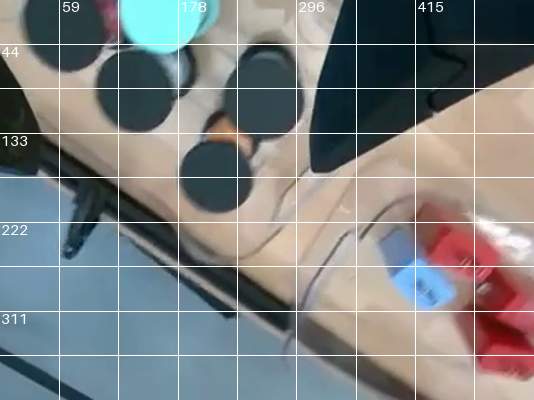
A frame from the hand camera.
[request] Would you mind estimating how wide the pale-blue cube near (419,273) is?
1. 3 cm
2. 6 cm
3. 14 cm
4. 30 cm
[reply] 1
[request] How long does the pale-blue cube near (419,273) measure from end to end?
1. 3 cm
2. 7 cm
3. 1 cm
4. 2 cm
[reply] 2
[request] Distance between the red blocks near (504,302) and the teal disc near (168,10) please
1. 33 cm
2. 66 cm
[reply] 1
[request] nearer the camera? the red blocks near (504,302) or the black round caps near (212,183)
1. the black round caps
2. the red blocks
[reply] 1
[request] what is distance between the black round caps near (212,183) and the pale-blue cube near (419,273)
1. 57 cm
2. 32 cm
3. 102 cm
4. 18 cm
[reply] 4
